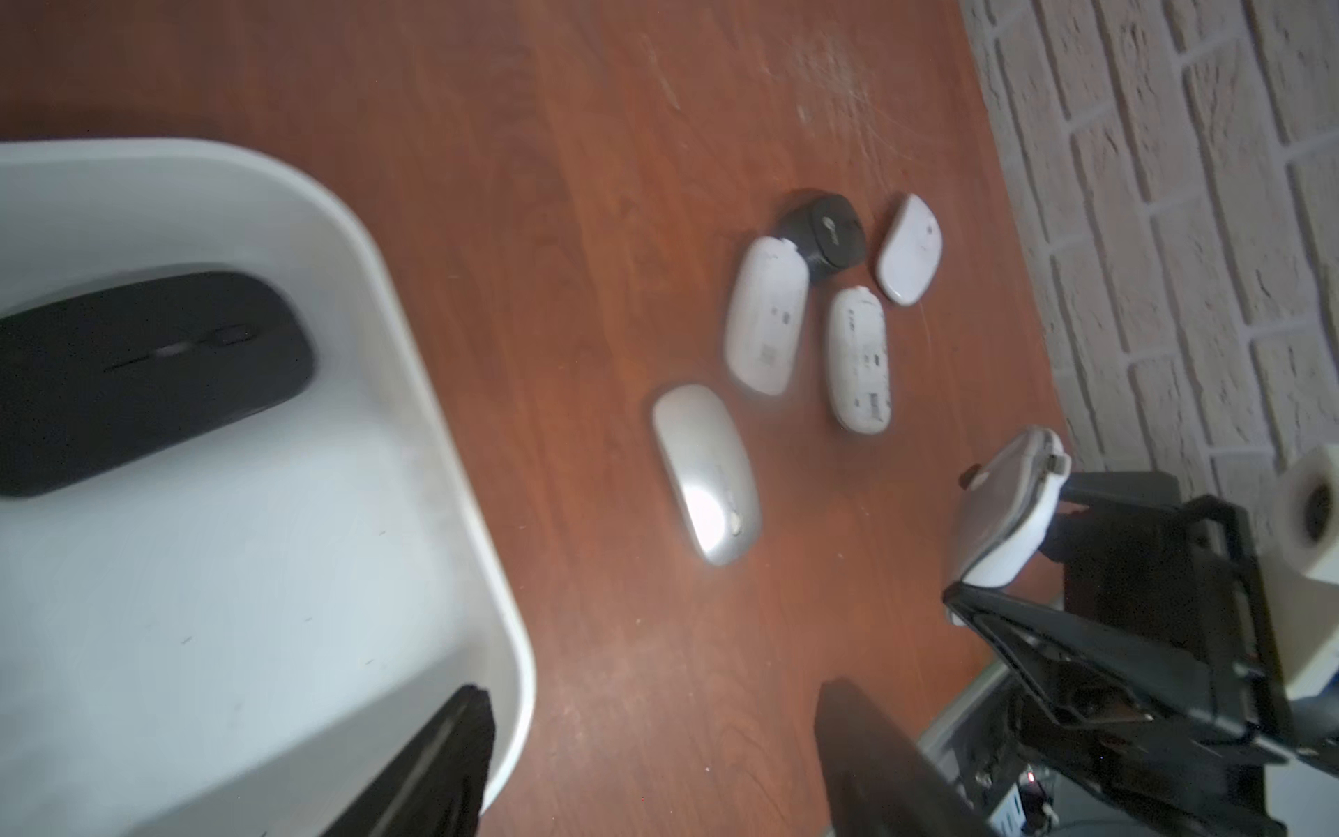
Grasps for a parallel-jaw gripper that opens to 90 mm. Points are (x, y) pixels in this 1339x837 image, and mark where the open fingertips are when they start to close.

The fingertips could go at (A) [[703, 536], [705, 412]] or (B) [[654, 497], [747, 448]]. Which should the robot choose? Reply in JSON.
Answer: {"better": "B", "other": "too_narrow"}

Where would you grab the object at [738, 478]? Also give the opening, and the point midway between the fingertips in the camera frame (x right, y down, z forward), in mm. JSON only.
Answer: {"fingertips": [[650, 495], [750, 449]], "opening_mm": 85, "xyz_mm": [29, 25, 312]}

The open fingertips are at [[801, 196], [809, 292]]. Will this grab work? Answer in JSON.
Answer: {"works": true}

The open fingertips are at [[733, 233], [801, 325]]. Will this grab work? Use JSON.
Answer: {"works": true}

